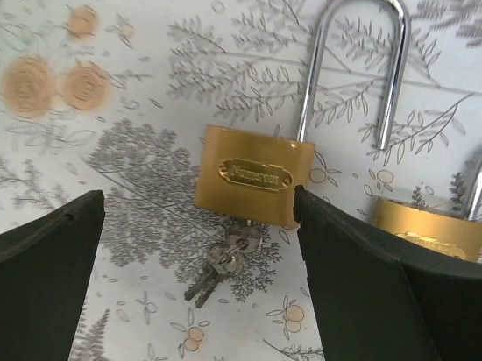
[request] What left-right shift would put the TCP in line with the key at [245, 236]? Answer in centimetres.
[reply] Right 2.6 cm
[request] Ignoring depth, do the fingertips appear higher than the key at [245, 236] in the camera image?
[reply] Yes
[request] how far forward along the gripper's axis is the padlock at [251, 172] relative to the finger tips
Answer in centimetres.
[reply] 2.6 cm
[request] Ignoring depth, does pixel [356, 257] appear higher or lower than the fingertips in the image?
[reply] Lower
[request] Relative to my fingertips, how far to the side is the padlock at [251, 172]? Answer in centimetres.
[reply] Right 2.6 cm
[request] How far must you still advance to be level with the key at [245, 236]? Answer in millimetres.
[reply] 9 mm
